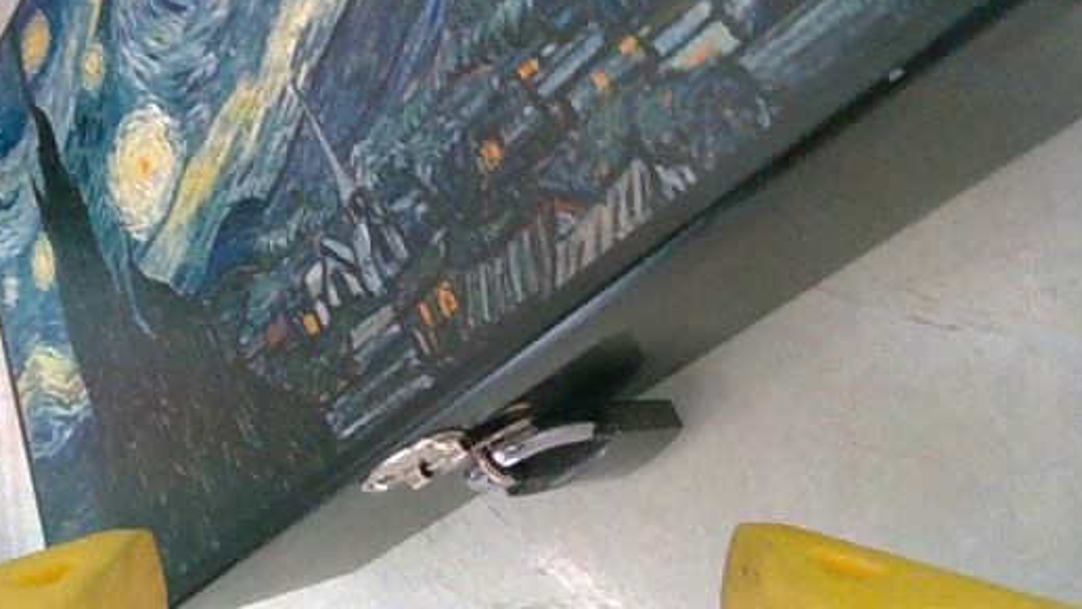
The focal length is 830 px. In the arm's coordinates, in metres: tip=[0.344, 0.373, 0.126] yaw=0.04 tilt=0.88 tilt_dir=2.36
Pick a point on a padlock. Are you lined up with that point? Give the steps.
Padlock: pixel (572, 436)
Spot straight below the gripper: (765, 472)
Gap right in the picture ≈ -0.021 m
Gap up in the picture ≈ 0.010 m
Picture right, in the arm's axes = (cos(yaw), sin(yaw)) = (cos(0.04), sin(0.04)) = (0.999, 0.040)
Picture up, in the arm's axes = (-sin(yaw), cos(yaw)) = (-0.040, 0.999)
Move = gap right × picture right + gap up × picture up = -0.021 × (0.999, 0.040) + 0.010 × (-0.040, 0.999) = (-0.021, 0.009) m
Goal = tip + move = (0.344, 0.373) + (-0.021, 0.009) = (0.323, 0.382) m
Distance to move = √((-0.021)² + 0.009²) = 0.023 m
Lined up (within 0.02 m)? 0.023 ≥ 0.02, so no
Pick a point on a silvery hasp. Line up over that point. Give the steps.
Silvery hasp: pixel (434, 463)
Spot straight below the gripper: (765, 472)
Gap right in the picture ≈ -0.034 m
Gap up in the picture ≈ 0.006 m
Picture right, in the arm's axes = (cos(yaw), sin(yaw)) = (cos(0.04), sin(0.04)) = (0.999, 0.040)
Picture up, in the arm's axes = (-sin(yaw), cos(yaw)) = (-0.040, 0.999)
Move = gap right × picture right + gap up × picture up = -0.034 × (0.999, 0.040) + 0.006 × (-0.040, 0.999) = (-0.034, 0.005) m
Goal = tip + move = (0.344, 0.373) + (-0.034, 0.005) = (0.310, 0.378) m
Distance to move = √((-0.034)² + 0.005²) = 0.034 m
Lined up before moving (within 0.02 m)? 0.034 ≥ 0.02, so no
